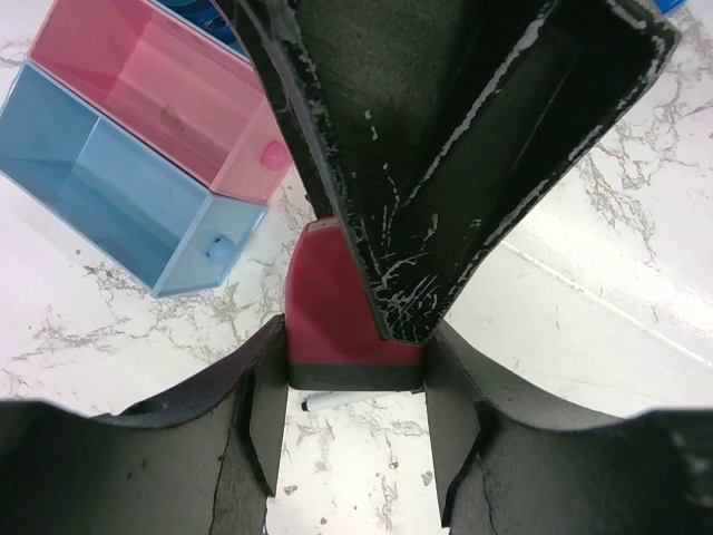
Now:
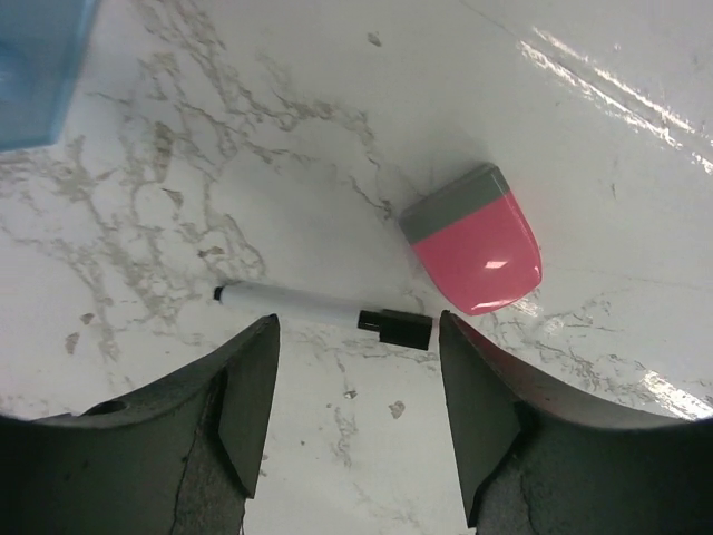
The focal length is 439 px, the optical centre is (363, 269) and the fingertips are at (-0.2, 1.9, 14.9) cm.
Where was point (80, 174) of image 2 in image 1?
[231, 305]
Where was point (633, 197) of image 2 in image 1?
[569, 330]
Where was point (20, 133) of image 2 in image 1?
[200, 280]
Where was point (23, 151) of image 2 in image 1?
[198, 290]
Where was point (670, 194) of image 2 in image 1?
[590, 329]
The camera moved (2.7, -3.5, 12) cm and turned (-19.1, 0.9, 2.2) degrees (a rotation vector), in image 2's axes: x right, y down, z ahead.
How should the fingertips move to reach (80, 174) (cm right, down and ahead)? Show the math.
Same point in image 1: (231, 305)
Lens distortion: small
Without the rotation = (231, 305) rotated by (19.1, -0.9, -2.2) degrees = (218, 161)
Disparity in x = 218 - 80 = 138 px
Pixels from centre = 218 - 363 = -145 px
Depth = (focal length * move right - pixels from centre * move ahead) / disparity = (439 * 2.7 - (-145) * 12) / 138 = (1185.3 - (-1740)) / 138 = 2925.3 / 138 = 21.2 cm
Right of the camera = (x - centre x) * depth / focal length = (80 - 363) * 21.2 / 439 = -13.7 cm
Down from the camera = (y - centre y) * depth / focal length = (174 - 269) * 21.2 / 439 = -4.6 cm
From the fingertips = (right, down, depth) - fingertips = (-13.7, -4.6, 21.2) - (-0.2, 1.9, 14.9) = (-13.5, -6.5, 6.3) cm
Is that point where the fingertips would close? no
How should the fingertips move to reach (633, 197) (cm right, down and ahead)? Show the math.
Same point in image 1: (569, 330)
Lens distortion: small
Without the rotation = (569, 330) rotated by (19.1, -0.9, -2.2) degrees = (562, 174)
Disparity in x = 562 - 633 = -71 px
Pixels from centre = 562 - 363 = 199 px
Depth = (focal length * move right - pixels from centre * move ahead) / disparity = (439 * 2.7 - 199 * 12) / (-71) = (1185.3 - 2388) / (-71) = -1202.7 / (-71) = 16.9 cm
Right of the camera = (x - centre x) * depth / focal length = (633 - 363) * 16.9 / 439 = 10.4 cm
Down from the camera = (y - centre y) * depth / focal length = (197 - 269) * 16.9 / 439 = -2.8 cm
From the fingertips = (right, down, depth) - fingertips = (10.4, -2.8, 16.9) - (-0.2, 1.9, 14.9) = (10.6, -4.7, 2.0) cm
Is that point where the fingertips would close? no
